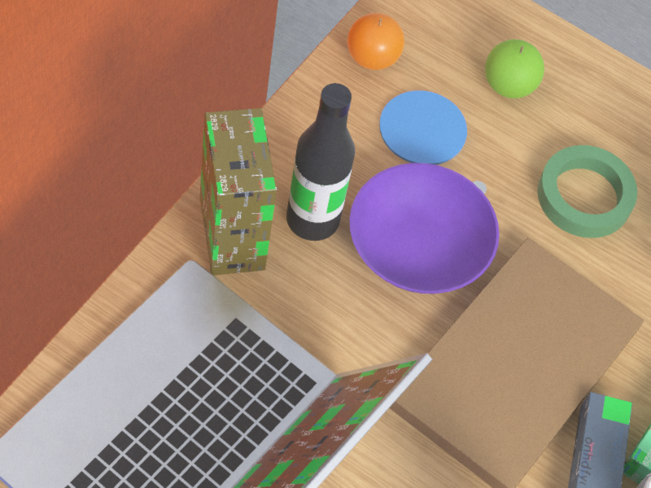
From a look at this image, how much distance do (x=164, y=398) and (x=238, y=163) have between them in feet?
0.820

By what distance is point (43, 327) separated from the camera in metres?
2.050

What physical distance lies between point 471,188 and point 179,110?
1.904 ft

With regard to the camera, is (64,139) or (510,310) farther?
(64,139)

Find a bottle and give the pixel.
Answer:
(322,168)

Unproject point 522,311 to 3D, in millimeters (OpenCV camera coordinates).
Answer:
(210, 72, 1545)

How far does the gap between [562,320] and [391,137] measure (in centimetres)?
29.5

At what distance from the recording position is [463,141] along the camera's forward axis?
5.486ft

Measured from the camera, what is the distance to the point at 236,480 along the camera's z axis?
1.431 metres

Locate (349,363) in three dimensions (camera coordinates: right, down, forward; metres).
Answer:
(0.025, 0.125, 1.521)

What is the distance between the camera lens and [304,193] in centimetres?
151.4

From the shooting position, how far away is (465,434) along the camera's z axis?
1467 mm

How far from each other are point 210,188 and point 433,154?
30.5 centimetres

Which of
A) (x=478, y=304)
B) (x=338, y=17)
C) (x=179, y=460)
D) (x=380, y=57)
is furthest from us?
(x=338, y=17)

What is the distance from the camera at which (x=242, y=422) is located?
4.792 feet

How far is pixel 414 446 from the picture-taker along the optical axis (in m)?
1.482

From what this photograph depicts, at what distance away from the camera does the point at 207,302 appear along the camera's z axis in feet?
5.004

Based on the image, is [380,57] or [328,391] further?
[380,57]
